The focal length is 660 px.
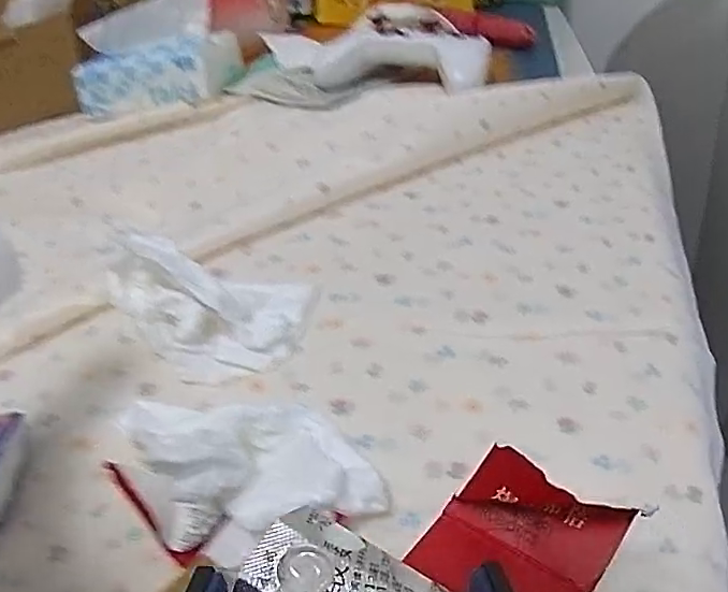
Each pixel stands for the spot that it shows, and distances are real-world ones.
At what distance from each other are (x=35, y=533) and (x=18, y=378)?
4.09 inches

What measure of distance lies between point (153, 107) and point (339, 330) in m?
0.35

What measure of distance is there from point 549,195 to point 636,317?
12.2cm

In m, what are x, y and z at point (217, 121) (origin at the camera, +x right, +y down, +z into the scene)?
(-0.122, -0.151, 0.542)

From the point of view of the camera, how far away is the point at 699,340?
295 mm

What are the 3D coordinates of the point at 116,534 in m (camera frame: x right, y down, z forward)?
(-0.093, 0.087, 0.223)

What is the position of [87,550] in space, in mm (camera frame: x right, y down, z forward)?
(-104, 92, 218)

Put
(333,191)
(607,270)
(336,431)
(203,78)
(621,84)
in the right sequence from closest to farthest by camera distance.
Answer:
(336,431)
(607,270)
(333,191)
(621,84)
(203,78)

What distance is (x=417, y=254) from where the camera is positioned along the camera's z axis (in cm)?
35.2

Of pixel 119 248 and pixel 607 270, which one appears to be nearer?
pixel 119 248

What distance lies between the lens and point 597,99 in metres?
0.49

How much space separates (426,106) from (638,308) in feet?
0.70

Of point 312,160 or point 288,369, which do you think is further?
point 312,160

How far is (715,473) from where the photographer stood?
0.23 meters

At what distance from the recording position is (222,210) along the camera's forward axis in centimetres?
39.8

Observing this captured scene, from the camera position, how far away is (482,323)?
0.30 meters

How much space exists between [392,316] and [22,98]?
0.54m

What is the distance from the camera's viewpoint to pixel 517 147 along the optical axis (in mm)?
450

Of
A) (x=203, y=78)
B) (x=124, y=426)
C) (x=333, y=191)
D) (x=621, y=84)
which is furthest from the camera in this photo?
(x=203, y=78)

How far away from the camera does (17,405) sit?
0.942ft

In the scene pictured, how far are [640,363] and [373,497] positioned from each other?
137 mm

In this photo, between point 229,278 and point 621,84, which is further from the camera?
point 621,84

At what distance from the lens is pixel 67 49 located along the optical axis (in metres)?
0.60
